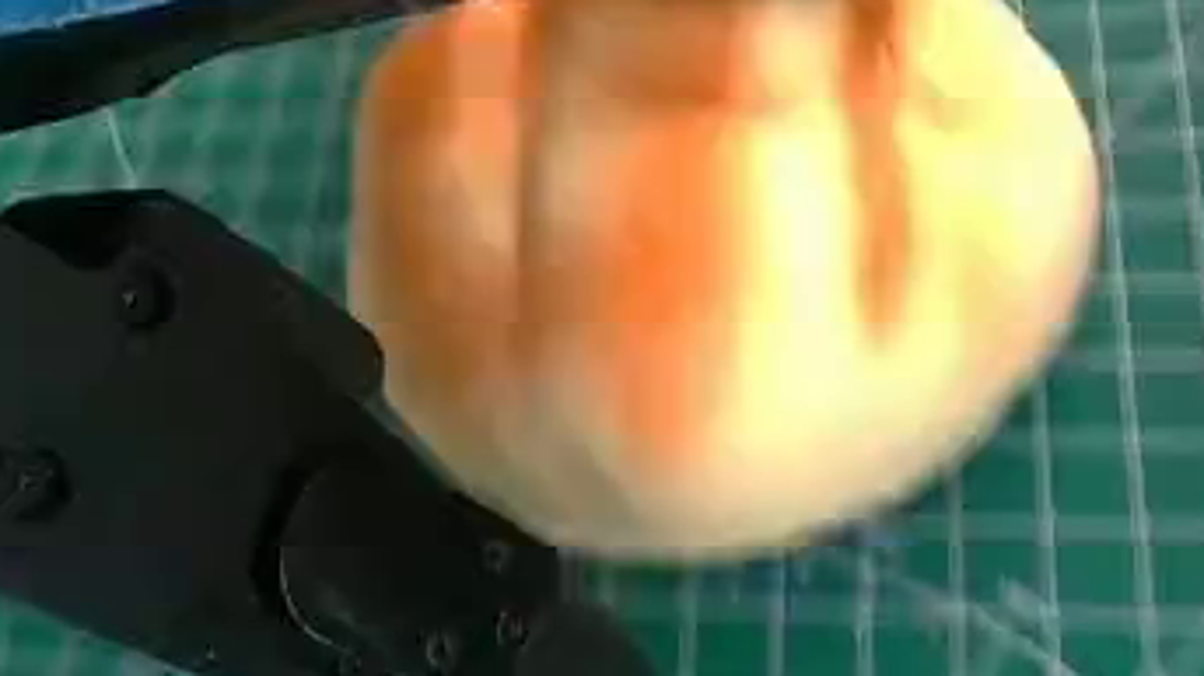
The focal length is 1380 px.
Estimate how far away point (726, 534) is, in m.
0.13
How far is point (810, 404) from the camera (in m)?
0.12
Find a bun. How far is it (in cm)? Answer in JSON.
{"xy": [719, 250], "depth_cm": 12.4}
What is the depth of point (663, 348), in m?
0.12
